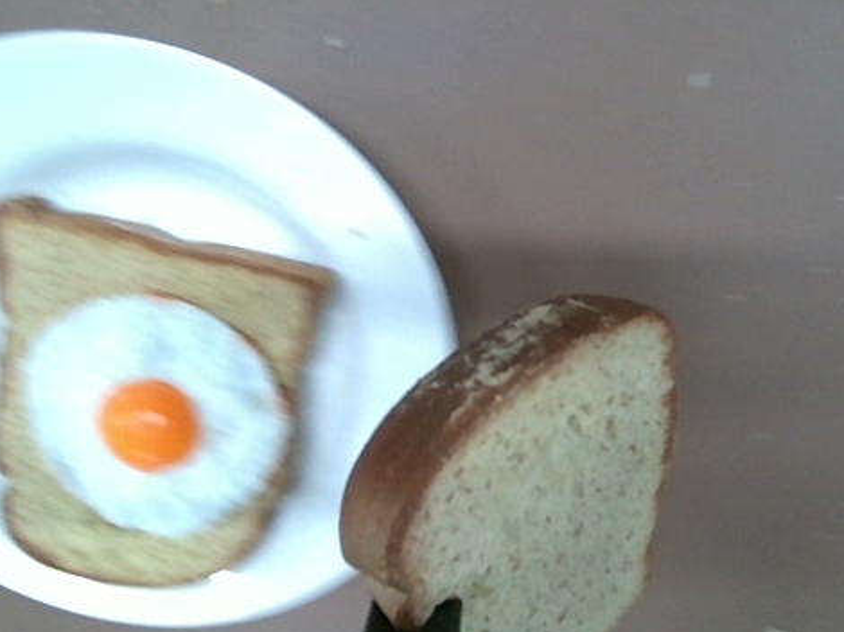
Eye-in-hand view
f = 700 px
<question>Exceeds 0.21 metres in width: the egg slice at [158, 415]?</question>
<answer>Nope</answer>
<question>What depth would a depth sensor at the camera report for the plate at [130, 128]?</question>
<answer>Approximately 0.226 metres</answer>
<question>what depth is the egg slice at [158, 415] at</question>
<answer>Approximately 0.245 metres</answer>
